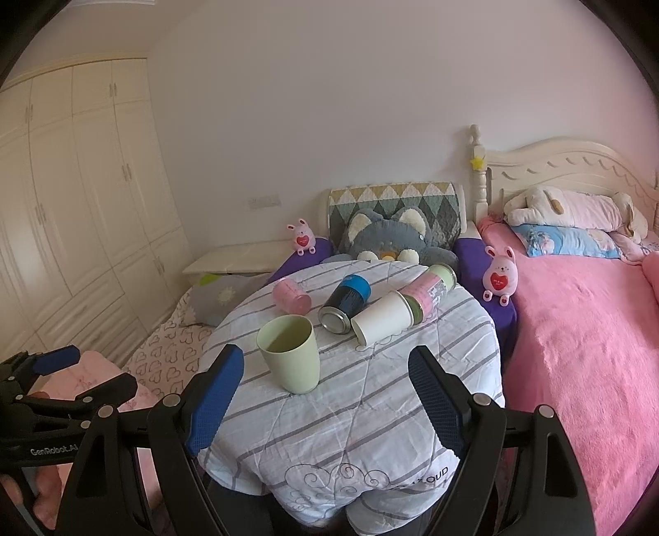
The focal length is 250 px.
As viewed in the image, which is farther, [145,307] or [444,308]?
[145,307]

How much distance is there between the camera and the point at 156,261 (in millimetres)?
1784

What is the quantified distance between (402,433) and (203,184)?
2.040m

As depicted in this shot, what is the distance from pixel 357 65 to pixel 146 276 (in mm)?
2085

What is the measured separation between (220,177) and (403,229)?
1.359 metres

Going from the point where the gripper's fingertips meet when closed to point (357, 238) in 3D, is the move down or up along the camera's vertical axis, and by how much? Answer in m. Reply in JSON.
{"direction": "up", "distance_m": 0.242}

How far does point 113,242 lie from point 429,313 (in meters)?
2.013

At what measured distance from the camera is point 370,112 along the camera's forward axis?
112.2 centimetres

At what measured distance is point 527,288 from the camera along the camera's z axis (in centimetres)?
64.2

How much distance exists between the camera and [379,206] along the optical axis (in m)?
1.196

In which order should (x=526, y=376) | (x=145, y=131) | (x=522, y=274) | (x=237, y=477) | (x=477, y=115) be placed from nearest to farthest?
(x=237, y=477)
(x=526, y=376)
(x=522, y=274)
(x=477, y=115)
(x=145, y=131)

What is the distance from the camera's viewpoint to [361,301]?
1.568 feet

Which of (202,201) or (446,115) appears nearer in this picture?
(446,115)

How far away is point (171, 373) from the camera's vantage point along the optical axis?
3.395ft

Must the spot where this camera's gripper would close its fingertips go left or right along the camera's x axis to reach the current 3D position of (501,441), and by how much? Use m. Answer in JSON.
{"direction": "right", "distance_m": 0.052}

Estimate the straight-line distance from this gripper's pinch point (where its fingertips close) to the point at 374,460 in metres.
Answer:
0.213

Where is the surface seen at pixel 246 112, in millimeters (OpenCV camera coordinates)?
(-515, -1100, 1327)

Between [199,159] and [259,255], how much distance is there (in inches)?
36.91

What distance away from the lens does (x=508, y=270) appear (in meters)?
0.595

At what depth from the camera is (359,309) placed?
47.0 cm

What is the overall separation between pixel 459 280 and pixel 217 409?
3.280 ft

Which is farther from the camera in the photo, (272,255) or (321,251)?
(272,255)

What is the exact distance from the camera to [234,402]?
13.91 inches

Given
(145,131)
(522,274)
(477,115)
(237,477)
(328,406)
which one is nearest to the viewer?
(328,406)

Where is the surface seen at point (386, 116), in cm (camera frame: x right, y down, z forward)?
(32.1, -87.1, 110.4)

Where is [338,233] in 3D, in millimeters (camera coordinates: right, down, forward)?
(69, -252, 1302)

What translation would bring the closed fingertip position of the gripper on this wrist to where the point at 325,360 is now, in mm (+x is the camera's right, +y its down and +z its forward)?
(-1, 93, 282)
